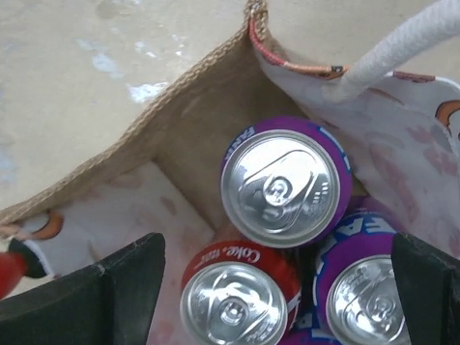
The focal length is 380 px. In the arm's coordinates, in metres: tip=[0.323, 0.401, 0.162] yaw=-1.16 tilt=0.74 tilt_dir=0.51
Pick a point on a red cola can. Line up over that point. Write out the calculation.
Red cola can: at (241, 284)
Spot straight below the gripper: (283, 227)
Offset right in the picture ≈ -0.022 m
Offset up in the picture ≈ -0.030 m
Picture right, in the arm's axes = (cos(yaw), sin(yaw)) = (cos(-1.16), sin(-1.16)) = (0.399, -0.917)
Picture up, in the arm's axes = (-sin(yaw), cos(yaw)) = (0.917, 0.399)
Move = offset right · picture right + offset up · picture up = -0.022 · (0.399, -0.917) + (-0.030) · (0.917, 0.399) = (-0.036, 0.008) m
Goal = tip + move = (0.323, 0.401) + (-0.036, 0.008) = (0.287, 0.409) m
Distance to move = √((-0.036)² + 0.008²) = 0.037 m
Lined up to begin with (within 0.02 m)? 0.037 ≥ 0.02, so no
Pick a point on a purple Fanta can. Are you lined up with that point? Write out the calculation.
Purple Fanta can: at (286, 175)
Spot straight below the gripper: (283, 227)
Offset right in the picture ≈ 0.001 m
Offset up in the picture ≈ 0.023 m
Picture right, in the arm's axes = (cos(yaw), sin(yaw)) = (cos(-1.16), sin(-1.16)) = (0.399, -0.917)
Picture up, in the arm's axes = (-sin(yaw), cos(yaw)) = (0.917, 0.399)
Move = offset right · picture right + offset up · picture up = 0.001 · (0.399, -0.917) + 0.023 · (0.917, 0.399) = (0.021, 0.008) m
Goal = tip + move = (0.323, 0.401) + (0.021, 0.008) = (0.344, 0.409) m
Distance to move = √(0.021² + 0.008²) = 0.022 m
Lined up (within 0.02 m)? 0.022 ≥ 0.02, so no
